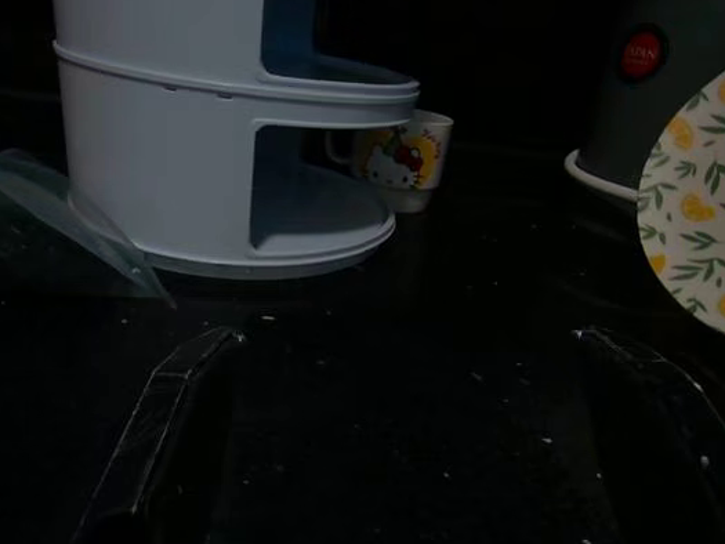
Between the spot at pixel (478, 497) and the spot at pixel (323, 4), the one closer to the camera is the spot at pixel (478, 497).
The distance separating the spot at pixel (234, 207) and the spot at pixel (323, 412) is roughly 13.9 centimeters.
The spot at pixel (234, 207) sits deeper in the scene than the spot at pixel (359, 424), by 8.6 centimeters.
Relative to the camera, the spot at pixel (301, 446) sits at a depth of 21.8 centimeters.
From the viewpoint of this photo, the spot at pixel (323, 412) is 23.9 centimeters away.
